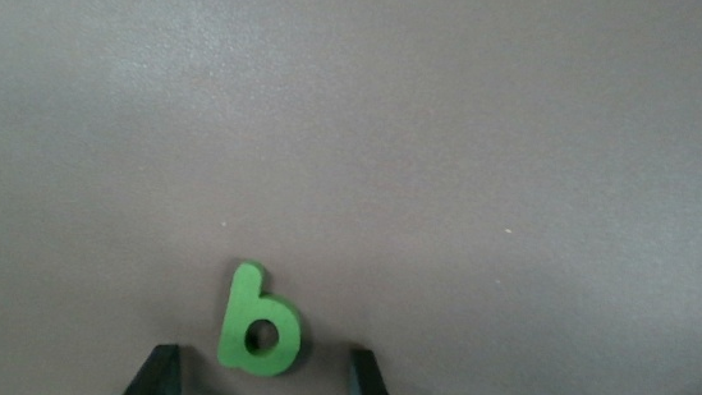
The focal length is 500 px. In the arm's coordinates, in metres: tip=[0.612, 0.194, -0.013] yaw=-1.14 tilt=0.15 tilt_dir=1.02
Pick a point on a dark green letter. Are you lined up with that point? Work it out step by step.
Dark green letter: at (257, 326)
Going straight down, the gripper lands at: (266, 373)
Gap right in the picture ~ -0.002 m
Gap up in the picture ~ 0.017 m
Picture right, in the arm's axes = (cos(yaw), sin(yaw)) = (cos(-1.14), sin(-1.14)) = (0.418, -0.909)
Picture up, in the arm's axes = (-sin(yaw), cos(yaw)) = (0.909, 0.418)
Move = gap right * picture right + gap up * picture up = -0.002 * (0.418, -0.909) + 0.017 * (0.909, 0.418) = (0.015, 0.009) m
Target = tip + move = (0.612, 0.194) + (0.015, 0.009) = (0.627, 0.203) m
Distance to move = sqrt(0.015**2 + 0.009**2) = 0.017 m
Lined up (within 0.02 m)? 0.017 < 0.02, so yes
